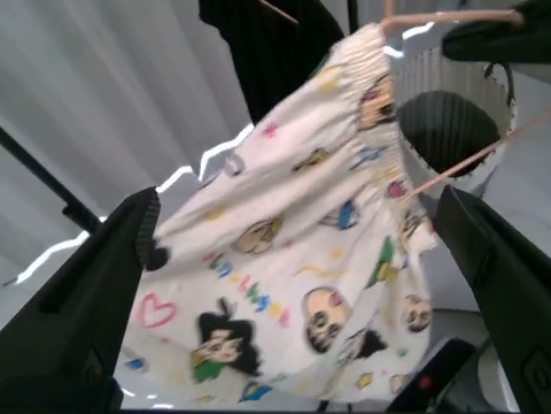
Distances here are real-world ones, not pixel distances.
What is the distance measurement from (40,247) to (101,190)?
1.293ft

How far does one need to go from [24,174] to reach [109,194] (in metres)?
0.340

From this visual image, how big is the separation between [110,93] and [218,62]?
439mm

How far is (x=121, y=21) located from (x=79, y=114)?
37.3cm

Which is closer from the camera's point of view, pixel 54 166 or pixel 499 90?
pixel 499 90

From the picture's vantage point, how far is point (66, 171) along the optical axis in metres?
1.438

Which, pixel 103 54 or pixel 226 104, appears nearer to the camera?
pixel 103 54

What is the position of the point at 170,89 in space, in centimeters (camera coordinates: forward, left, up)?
(147.4, 41.6, 46.7)

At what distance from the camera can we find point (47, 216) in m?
1.544

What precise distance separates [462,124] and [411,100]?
0.195 m

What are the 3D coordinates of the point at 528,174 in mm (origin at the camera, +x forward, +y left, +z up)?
(1367, -924, 119)

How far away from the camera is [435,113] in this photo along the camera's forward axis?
136.8 cm

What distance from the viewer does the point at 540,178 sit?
1349mm

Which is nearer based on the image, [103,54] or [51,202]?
[103,54]

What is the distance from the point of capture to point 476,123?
122.9 centimetres

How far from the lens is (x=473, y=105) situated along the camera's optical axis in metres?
1.210

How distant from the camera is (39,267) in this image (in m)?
1.628

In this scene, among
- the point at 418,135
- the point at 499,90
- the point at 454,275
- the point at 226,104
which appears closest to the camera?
the point at 499,90

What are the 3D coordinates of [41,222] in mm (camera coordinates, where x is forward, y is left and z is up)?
(1553, 988, -66)

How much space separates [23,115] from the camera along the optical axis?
1.246 meters

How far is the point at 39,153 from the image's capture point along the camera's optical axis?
1.336 metres

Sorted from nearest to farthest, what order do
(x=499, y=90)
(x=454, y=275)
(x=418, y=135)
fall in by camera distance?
(x=499, y=90), (x=454, y=275), (x=418, y=135)

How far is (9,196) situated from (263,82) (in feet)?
3.788
